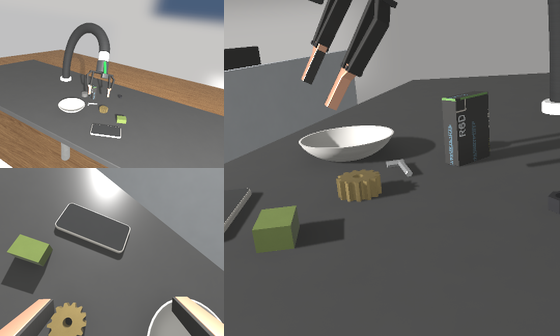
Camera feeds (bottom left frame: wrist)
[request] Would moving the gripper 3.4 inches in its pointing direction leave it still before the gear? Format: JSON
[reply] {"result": false}
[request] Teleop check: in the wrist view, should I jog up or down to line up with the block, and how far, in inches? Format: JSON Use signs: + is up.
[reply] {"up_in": 1.2}
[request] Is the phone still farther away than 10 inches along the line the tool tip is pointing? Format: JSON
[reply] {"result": false}
